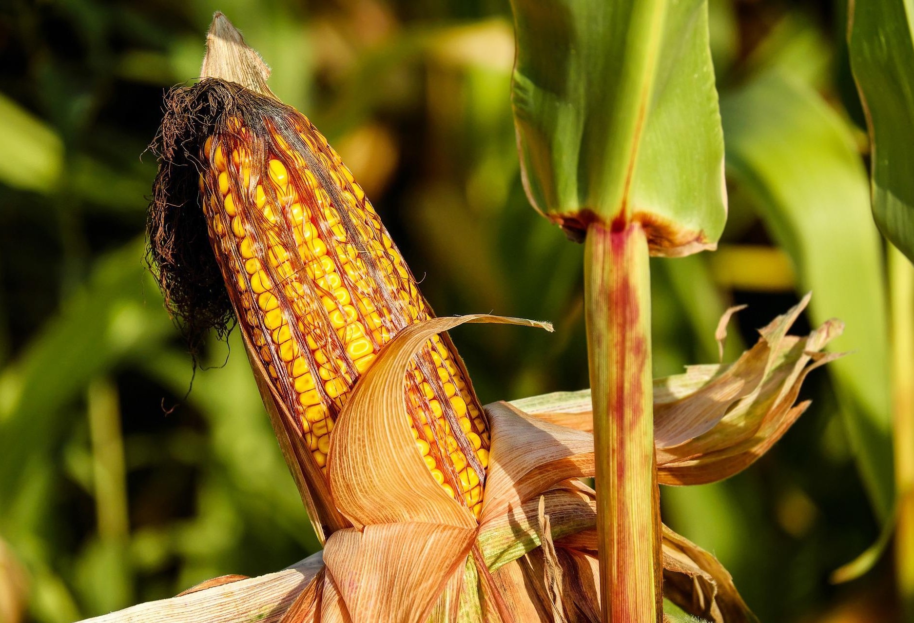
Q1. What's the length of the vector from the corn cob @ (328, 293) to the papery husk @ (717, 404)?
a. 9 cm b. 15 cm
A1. b. 15 cm

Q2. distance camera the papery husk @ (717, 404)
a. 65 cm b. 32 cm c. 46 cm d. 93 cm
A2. c. 46 cm

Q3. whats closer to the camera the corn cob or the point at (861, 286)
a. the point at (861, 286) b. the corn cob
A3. b. the corn cob

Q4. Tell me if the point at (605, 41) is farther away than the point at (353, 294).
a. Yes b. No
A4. b. No

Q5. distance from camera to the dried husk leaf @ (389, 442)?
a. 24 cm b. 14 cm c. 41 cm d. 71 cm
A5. c. 41 cm

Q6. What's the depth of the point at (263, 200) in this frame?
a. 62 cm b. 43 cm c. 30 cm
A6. b. 43 cm

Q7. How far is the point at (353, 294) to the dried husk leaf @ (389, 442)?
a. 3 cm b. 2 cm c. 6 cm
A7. c. 6 cm

